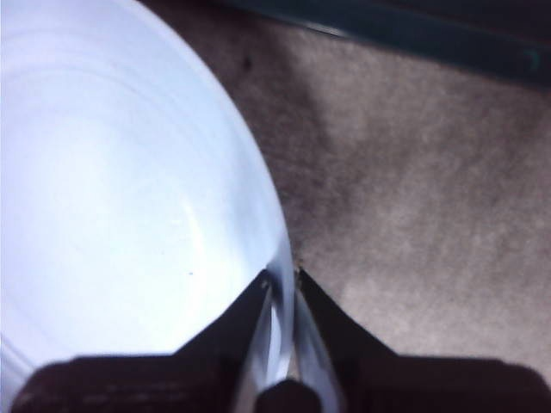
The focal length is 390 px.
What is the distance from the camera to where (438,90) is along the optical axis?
0.12 meters

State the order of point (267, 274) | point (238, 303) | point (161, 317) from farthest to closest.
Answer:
point (161, 317) → point (267, 274) → point (238, 303)

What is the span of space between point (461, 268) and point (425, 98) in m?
0.06

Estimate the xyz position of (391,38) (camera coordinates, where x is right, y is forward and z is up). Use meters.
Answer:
(0.031, 0.111, 0.048)

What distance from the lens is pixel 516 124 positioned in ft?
0.37

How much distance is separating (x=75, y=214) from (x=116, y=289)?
0.03m

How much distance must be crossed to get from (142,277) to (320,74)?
0.339 ft

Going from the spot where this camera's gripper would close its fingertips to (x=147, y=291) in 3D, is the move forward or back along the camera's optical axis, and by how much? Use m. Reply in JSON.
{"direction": "forward", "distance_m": 0.023}

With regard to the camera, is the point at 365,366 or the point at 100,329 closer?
the point at 365,366

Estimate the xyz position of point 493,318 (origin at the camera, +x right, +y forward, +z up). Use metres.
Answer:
(0.070, 0.129, -0.038)

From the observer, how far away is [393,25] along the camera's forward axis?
0.359 feet

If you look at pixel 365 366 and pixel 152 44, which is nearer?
pixel 365 366

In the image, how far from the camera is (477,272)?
12.6cm

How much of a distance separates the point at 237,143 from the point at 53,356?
13.4cm

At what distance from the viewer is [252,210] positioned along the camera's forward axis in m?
0.13

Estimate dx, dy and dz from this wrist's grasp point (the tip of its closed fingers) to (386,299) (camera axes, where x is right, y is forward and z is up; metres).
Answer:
(0.037, 0.002, -0.007)

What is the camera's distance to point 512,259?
0.403 ft

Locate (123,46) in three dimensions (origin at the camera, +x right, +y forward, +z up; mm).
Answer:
(-52, 129, 52)

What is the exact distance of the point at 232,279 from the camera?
14.6 cm

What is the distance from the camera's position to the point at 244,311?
0.323 ft

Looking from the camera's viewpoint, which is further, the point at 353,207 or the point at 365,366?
the point at 353,207

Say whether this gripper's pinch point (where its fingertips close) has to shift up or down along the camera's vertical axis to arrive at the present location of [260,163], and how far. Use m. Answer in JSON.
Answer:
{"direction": "up", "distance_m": 0.040}

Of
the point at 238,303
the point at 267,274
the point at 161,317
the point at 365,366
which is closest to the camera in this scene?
the point at 365,366

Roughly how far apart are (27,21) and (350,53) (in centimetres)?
11.1

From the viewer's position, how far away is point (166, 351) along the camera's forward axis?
0.16 meters

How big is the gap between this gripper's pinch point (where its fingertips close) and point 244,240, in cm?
2.0
